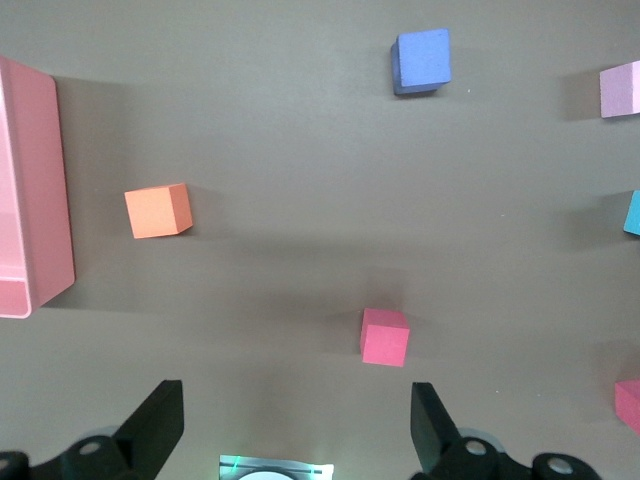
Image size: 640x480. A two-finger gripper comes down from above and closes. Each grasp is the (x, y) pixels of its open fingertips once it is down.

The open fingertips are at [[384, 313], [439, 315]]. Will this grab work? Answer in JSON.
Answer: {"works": false, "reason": "finger_hits_object"}

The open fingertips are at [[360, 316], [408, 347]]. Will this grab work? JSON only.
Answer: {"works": true}

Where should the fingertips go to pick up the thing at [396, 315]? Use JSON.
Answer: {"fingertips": [[356, 334], [409, 339]]}

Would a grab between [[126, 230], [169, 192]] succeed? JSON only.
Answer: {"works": false, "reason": "finger_hits_object"}

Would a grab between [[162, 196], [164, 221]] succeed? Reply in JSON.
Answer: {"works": false, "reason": "too_narrow"}

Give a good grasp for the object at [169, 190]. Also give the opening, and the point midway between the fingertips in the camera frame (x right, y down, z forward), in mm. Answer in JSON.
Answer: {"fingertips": [[140, 183], [181, 236]], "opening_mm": 90, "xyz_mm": [-224, -48, 534]}

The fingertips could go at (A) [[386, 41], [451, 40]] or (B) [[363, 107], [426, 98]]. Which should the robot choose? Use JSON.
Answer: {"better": "A", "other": "slips"}

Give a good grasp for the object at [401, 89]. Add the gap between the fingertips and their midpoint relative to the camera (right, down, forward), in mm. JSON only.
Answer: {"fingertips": [[386, 68], [451, 61]], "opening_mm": 80, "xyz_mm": [119, -223, 478]}

